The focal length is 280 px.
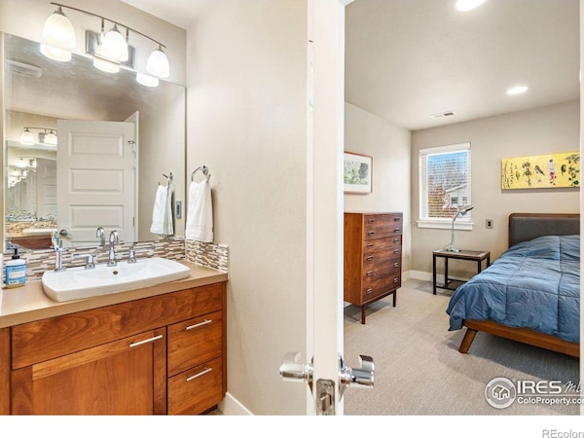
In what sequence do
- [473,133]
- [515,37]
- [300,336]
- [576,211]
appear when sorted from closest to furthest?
[300,336] → [515,37] → [576,211] → [473,133]

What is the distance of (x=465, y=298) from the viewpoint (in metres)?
2.25

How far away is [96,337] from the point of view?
1.20 meters

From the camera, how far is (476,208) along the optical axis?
12.9 ft

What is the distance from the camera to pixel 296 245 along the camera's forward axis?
1.26m

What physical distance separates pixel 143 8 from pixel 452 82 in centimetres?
265

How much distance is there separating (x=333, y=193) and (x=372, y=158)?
342cm

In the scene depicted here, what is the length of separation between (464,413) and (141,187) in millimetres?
2463

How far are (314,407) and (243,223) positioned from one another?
1126 millimetres

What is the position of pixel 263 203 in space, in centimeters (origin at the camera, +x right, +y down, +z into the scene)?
(-15, -8, 140)

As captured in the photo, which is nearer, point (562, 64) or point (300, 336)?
point (300, 336)

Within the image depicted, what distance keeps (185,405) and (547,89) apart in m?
4.13

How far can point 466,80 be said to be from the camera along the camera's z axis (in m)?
2.62

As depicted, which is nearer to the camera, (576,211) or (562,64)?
(562,64)

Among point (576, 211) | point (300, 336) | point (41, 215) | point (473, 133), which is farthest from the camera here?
point (473, 133)

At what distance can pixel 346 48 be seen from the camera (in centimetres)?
212

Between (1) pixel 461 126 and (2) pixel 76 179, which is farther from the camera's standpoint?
(1) pixel 461 126

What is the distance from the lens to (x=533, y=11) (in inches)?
66.8

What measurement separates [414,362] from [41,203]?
2716mm

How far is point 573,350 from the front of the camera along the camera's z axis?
1.83 meters

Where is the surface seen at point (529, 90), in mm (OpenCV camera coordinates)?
(2446, -1332, 2837)

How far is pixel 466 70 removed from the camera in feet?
7.98

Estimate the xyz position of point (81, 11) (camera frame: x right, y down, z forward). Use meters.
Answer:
(-1.20, -1.19, 1.58)
